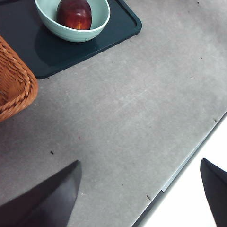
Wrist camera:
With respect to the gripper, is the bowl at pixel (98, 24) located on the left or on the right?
left

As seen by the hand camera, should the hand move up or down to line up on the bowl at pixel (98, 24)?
up

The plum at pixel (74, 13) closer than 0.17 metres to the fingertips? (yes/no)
no

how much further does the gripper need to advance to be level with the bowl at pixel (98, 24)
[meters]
~0.320 metres

